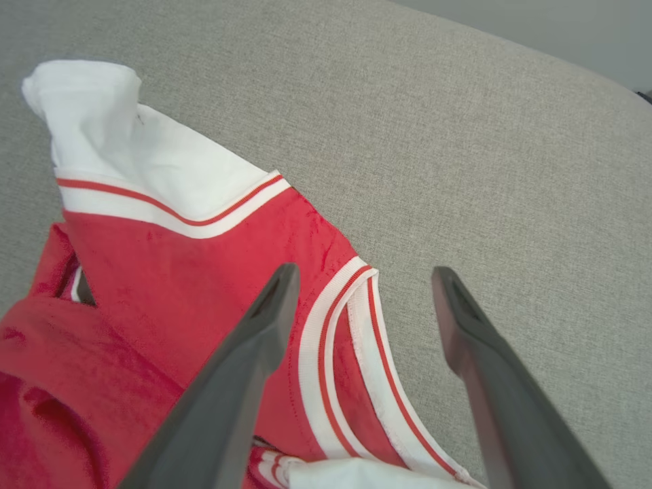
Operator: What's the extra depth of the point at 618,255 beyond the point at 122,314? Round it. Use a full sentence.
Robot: The point at 618,255 is farther from the camera than the point at 122,314 by 7 cm.
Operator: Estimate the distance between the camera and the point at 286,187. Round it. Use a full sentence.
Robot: The range from the camera to the point at 286,187 is 22 cm.
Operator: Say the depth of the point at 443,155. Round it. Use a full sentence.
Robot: The camera is separated from the point at 443,155 by 24 cm.
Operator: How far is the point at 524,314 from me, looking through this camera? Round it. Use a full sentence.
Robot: The z-distance from the camera to the point at 524,314 is 22 cm.
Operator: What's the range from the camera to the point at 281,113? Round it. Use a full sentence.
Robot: Seen from the camera, the point at 281,113 lies at a depth of 24 cm.
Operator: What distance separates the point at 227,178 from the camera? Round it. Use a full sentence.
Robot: Seen from the camera, the point at 227,178 lies at a depth of 22 cm.
